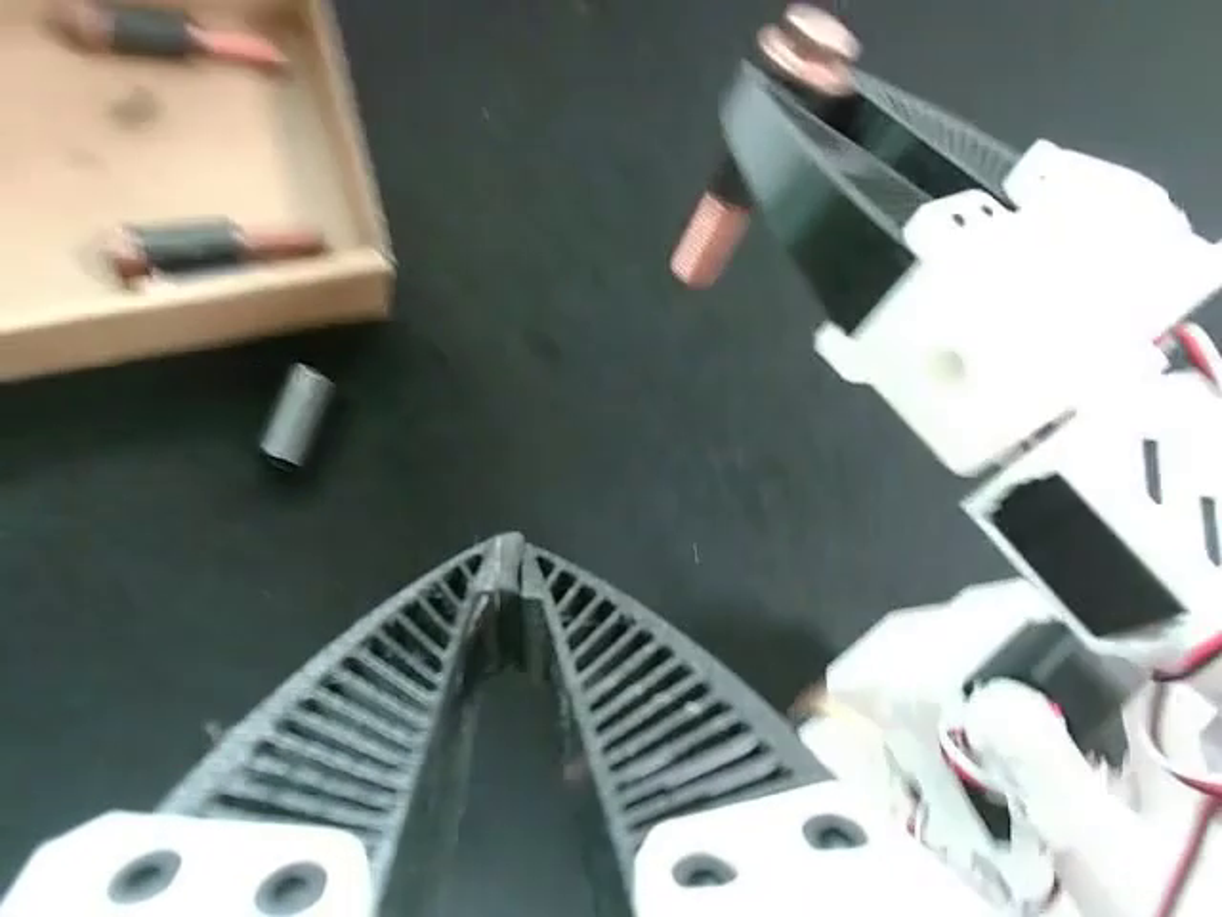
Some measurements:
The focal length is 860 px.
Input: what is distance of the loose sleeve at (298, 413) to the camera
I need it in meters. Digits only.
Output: 0.316
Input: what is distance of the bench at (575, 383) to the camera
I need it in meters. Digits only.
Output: 0.348
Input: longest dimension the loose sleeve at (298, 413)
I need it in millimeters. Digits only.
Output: 39
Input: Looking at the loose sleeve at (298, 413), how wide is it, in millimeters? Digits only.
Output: 17
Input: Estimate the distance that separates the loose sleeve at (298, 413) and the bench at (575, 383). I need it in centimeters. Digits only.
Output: 10.6
